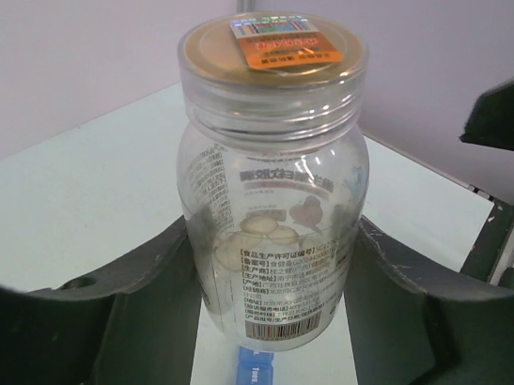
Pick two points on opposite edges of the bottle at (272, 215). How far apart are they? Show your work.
True span ≈ 10.1 cm
Opposite edges: (272, 13), (272, 351)
Apparent span = 351 − 13 = 338 px
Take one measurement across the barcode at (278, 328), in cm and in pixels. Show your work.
True span ≈ 2.3 cm
Opposite edges: (246, 333), (318, 323)
Apparent span = √((318 − 246)² + (333 − 323)²) = 73 px
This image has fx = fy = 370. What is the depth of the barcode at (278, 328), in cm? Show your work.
Distance = focal length × true span ÷ apparent span = 370 × 2.3 ÷ 73 = 11.7 cm
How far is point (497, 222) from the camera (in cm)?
65.8
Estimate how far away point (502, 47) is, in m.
0.593
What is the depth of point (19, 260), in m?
0.507
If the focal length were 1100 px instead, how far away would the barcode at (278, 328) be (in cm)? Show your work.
Distance = focal length × true span ÷ apparent span = 1100 × 2.3 ÷ 73 = 34.7 cm
